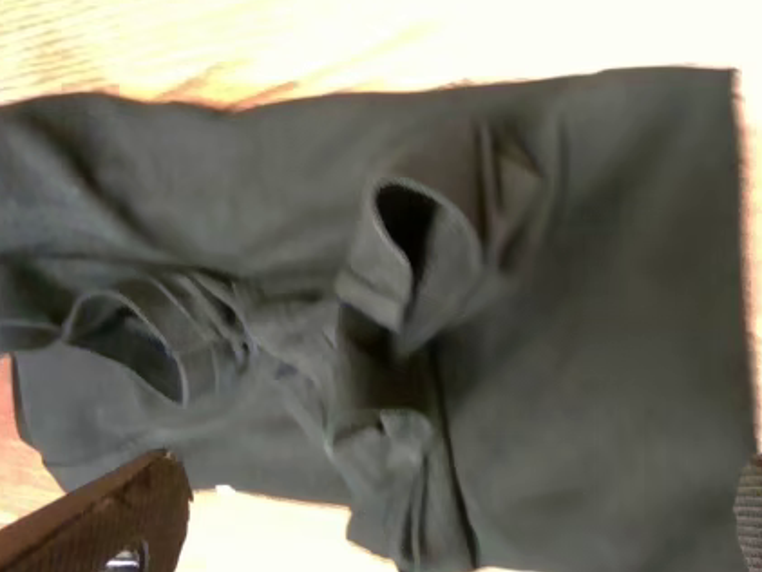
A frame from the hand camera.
**Question:** Work out how far the gripper fingertips are from the fabric located at (384, 297). (Unit: centimeters)
**Answer:** 10.1

